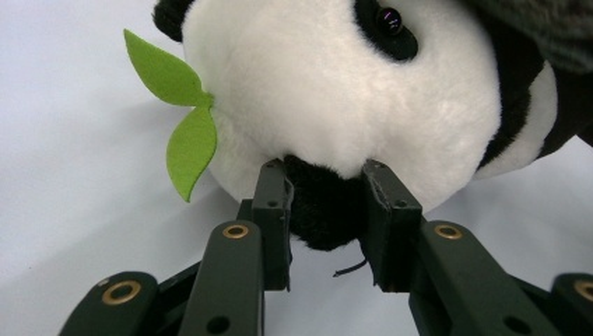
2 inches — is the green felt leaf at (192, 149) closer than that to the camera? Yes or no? no
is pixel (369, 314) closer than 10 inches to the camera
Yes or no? yes
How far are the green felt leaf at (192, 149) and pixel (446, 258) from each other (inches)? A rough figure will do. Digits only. 3
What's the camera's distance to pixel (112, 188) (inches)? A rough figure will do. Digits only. 5
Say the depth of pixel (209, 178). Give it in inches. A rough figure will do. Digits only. 6
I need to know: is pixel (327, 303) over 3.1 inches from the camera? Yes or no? yes
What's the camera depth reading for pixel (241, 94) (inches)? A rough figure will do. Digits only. 5
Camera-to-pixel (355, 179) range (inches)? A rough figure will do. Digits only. 4
